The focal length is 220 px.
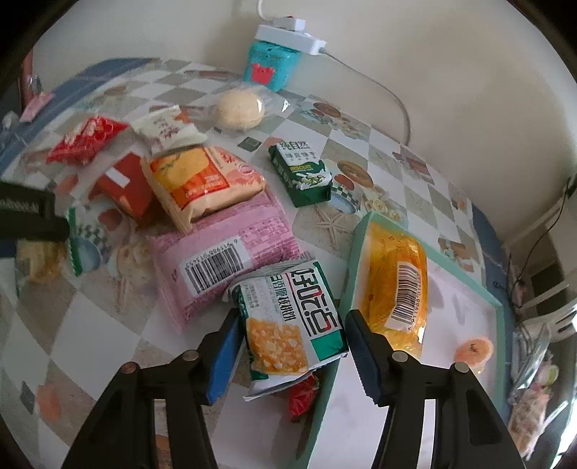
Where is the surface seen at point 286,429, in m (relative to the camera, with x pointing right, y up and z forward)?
(-0.004, -0.117, 0.115)

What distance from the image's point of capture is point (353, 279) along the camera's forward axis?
154mm

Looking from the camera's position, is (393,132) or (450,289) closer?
(450,289)

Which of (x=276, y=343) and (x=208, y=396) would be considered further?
(x=276, y=343)

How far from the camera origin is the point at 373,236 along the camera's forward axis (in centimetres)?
18.3

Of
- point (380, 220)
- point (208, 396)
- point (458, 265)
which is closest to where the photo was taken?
point (208, 396)

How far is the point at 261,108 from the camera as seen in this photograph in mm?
212

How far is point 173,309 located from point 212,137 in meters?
0.189

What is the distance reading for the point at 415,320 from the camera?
0.448 ft

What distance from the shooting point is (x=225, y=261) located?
0.121 meters

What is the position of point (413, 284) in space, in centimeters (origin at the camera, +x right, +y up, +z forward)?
(8.8, -2.2, 14.4)

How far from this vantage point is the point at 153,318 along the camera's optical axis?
12.1 cm

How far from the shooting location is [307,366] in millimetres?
94

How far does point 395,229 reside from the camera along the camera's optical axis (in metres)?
0.194

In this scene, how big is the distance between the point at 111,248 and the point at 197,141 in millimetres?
133

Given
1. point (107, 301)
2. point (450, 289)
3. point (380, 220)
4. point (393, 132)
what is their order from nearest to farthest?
point (107, 301) < point (380, 220) < point (450, 289) < point (393, 132)

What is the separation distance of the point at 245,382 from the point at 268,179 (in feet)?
0.577

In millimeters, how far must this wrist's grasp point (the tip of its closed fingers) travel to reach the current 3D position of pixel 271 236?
51

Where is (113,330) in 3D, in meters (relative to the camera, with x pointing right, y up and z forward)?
(-0.119, -0.051, 0.106)

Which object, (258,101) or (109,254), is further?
(258,101)

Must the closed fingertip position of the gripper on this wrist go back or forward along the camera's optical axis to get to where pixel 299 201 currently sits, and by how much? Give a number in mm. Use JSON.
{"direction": "forward", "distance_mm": 67}

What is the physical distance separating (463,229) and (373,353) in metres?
0.383

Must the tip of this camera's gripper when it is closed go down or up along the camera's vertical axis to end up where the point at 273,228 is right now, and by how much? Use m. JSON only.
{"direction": "up", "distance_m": 0.053}

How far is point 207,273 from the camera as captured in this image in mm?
116

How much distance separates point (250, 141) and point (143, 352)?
23.0 centimetres

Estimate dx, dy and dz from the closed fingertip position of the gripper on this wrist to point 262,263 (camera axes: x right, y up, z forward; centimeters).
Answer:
(-1.9, 3.1, 0.6)

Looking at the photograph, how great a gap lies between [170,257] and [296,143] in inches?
6.64
